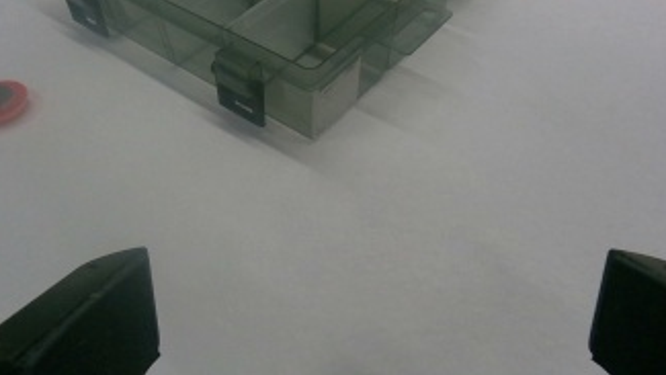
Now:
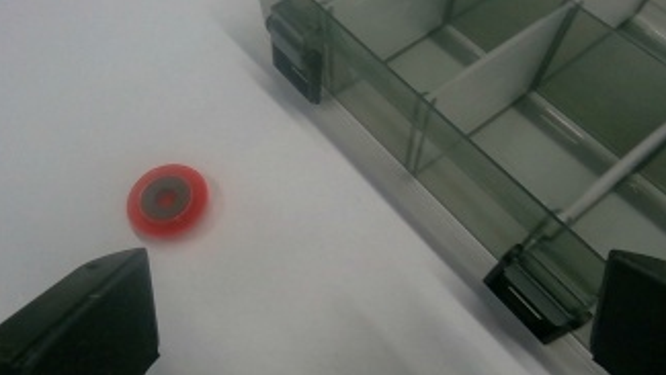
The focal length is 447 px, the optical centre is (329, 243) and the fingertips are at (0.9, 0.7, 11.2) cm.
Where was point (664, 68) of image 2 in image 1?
out of view
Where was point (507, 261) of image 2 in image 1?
[211, 67]
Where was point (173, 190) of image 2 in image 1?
[1, 92]
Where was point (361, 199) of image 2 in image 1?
[144, 85]
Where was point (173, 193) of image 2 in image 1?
[1, 94]
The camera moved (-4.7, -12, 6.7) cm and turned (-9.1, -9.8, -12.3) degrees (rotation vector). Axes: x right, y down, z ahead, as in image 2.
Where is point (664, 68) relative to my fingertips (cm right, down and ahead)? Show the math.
In image 1: out of view, so can't triangulate
Depth: about 12.8 cm
Right of the camera = (x - centre x) * depth / focal length = (664 - 329) * 12.8 / 447 = 9.6 cm
Down from the camera = (y - centre y) * depth / focal length = (68 - 243) * 12.8 / 447 = -5.0 cm
Offset = (right, down, depth) - fingertips = (9.6, -5.0, 12.8) - (0.9, 0.7, 11.2) = (8.7, -5.7, 1.6) cm
Is that point where the fingertips would close? no
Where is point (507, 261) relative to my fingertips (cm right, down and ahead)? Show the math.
In image 1: (211, 67)
Lens distortion: small
Corrected for the turn = (211, 67) rotated by (9.1, 9.8, 12.3) degrees = (333, -30)
Shift in y = -30 - 261 = -291 px
Pixels from centre = -30 - 243 = -273 px
Depth = (focal length * move down - pixels from centre * move ahead) / shift = (447 * (-12) - (-273) * 6.7) / (-291) = (-5364 - (-1829.1)) / (-291) = -3534.9 / (-291) = 12.1 cm
Right of the camera = (x - centre x) * depth / focal length = (507 - 329) * 12.1 / 447 = 4.8 cm
Down from the camera = (y - centre y) * depth / focal length = (261 - 243) * 12.1 / 447 = 0.5 cm
Offset = (right, down, depth) - fingertips = (4.8, 0.5, 12.1) - (0.9, 0.7, 11.2) = (3.9, -0.2, 0.9) cm
Is that point where the fingertips would close? maybe
